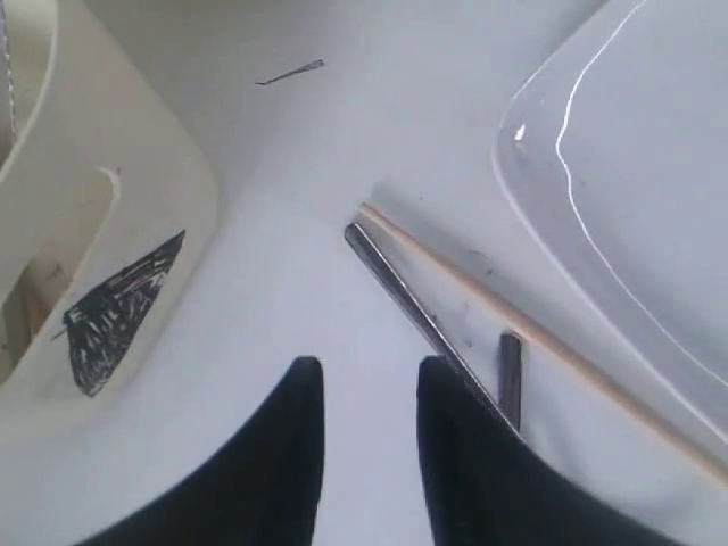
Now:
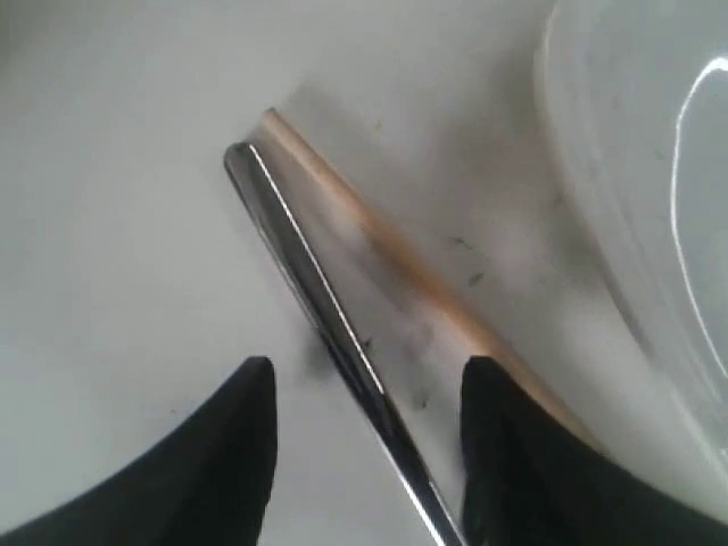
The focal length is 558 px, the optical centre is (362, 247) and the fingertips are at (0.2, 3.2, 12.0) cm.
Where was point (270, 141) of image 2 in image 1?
[366, 220]
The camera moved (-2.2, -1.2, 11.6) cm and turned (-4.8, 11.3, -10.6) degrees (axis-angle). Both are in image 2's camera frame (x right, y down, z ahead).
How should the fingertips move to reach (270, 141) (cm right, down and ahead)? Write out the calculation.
In image 1: (366, 220)
Lens distortion: small
With the camera's turn undone = (366, 220) rotated by (4.8, -11.3, 10.6) degrees = (264, 163)
Disparity in y = 163 - 141 = 22 px
Pixels from centre = 163 - 247 = -84 px
Depth = (focal length · move down - pixels from centre · move ahead) / disparity = (558 · (-1.2) - (-84) · 11.6) / 22 = (-669.6 - (-974.4)) / 22 = 304.8 / 22 = 13.9 cm
Right of the camera = (x - centre x) · depth / focal length = (270 - 362) · 13.9 / 558 = -2.3 cm
Down from the camera = (y - centre y) · depth / focal length = (141 - 247) · 13.9 / 558 = -2.6 cm
Offset = (right, down, depth) - fingertips = (-2.3, -2.6, 13.9) - (0.2, 3.2, 12.0) = (-2.5, -5.8, 1.9) cm
Between the fingers? no
